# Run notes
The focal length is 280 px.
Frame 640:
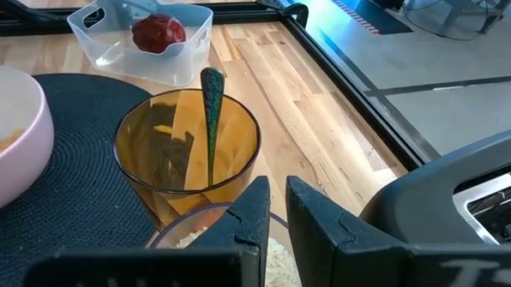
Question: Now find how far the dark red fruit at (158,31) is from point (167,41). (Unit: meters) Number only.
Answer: 0.020

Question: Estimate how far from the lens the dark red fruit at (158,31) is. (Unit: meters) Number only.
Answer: 0.456

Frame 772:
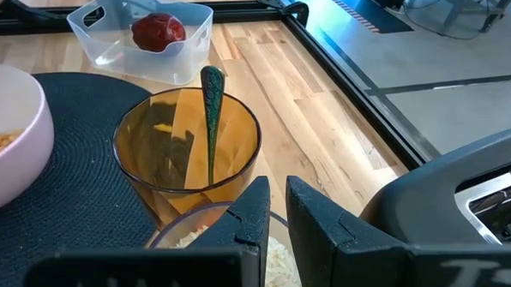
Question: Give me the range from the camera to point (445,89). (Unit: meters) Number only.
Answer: 2.104

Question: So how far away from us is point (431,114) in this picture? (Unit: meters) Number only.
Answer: 1.886

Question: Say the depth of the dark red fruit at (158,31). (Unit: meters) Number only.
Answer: 0.455

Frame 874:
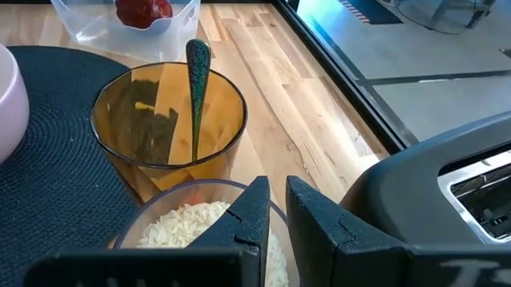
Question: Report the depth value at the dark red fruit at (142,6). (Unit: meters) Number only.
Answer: 0.435

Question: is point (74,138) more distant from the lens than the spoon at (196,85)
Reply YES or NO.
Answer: YES.

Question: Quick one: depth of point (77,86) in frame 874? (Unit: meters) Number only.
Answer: 0.383

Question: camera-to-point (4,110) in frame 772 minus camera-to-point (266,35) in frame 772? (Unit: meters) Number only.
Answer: -0.285

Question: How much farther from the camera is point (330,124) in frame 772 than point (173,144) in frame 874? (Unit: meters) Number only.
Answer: 0.196

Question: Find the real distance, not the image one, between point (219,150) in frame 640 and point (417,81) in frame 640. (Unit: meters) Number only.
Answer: 2.371

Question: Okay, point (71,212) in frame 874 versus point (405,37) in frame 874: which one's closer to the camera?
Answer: point (71,212) in frame 874

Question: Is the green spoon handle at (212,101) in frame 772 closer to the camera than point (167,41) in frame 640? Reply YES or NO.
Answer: YES.

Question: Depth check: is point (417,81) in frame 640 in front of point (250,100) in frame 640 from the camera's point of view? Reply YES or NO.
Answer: NO.

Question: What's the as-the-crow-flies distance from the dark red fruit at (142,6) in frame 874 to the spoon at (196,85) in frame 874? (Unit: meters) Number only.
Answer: 0.321

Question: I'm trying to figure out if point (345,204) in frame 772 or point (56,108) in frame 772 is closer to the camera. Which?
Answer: point (345,204) in frame 772

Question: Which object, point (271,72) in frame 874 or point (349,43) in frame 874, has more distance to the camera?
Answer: point (349,43) in frame 874

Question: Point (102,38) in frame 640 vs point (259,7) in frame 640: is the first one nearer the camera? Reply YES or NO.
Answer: YES.

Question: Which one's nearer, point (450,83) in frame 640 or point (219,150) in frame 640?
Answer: point (219,150) in frame 640

